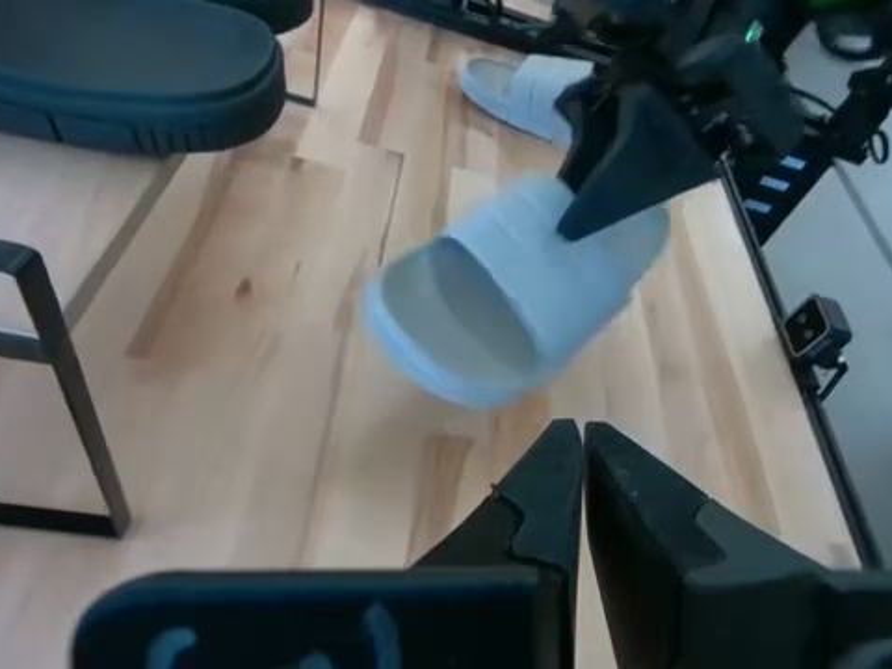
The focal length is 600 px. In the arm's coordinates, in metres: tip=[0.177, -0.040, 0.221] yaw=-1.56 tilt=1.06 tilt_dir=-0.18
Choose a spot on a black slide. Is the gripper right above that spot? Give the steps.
Black slide: pixel (144, 77)
Where the gripper would land: below the image
Error right in the image ≈ -0.145 m
Error up in the image ≈ 0.171 m
Image right, in the arm's axes = (cos(yaw), sin(yaw)) = (cos(-1.56), sin(-1.56)) = (0.011, -1.000)
Image up, in the arm's axes = (-sin(yaw), cos(yaw)) = (1.000, 0.011)
Move = error right * image right + error up * image up = -0.145 * (0.011, -1.000) + 0.171 * (1.000, 0.011) = (0.169, 0.147) m
Target = tip + move = (0.177, -0.040) + (0.169, 0.147) = (0.346, 0.107) m
Distance to move = sqrt(0.169^2 + 0.147^2) = 0.224 m
Lined up (within 0.02 m)? 0.224 >= 0.02, so no
